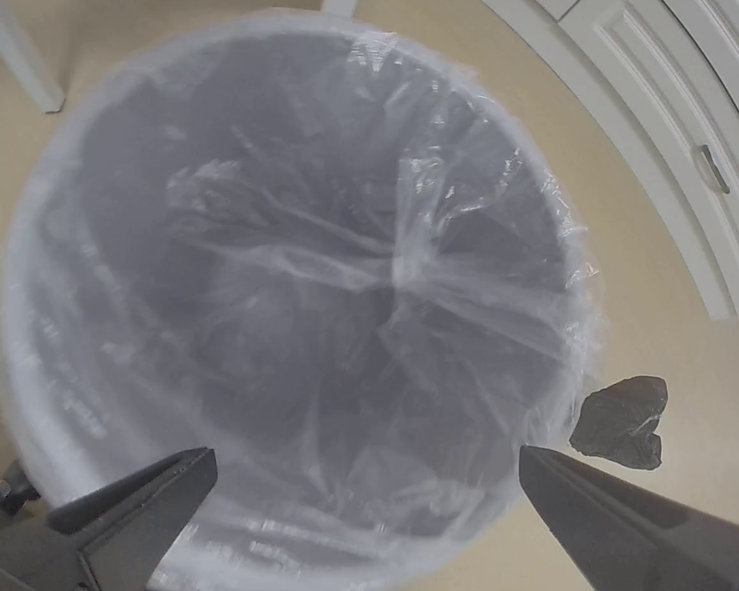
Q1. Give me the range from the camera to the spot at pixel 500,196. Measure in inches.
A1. 6.5 in

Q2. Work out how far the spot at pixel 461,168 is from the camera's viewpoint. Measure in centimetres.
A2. 16.7 cm

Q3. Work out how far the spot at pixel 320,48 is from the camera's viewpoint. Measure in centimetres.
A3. 13.0 cm

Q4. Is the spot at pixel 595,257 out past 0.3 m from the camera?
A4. yes

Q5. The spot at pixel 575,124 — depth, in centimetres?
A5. 54.0 cm

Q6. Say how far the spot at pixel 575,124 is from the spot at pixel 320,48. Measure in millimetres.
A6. 630 mm

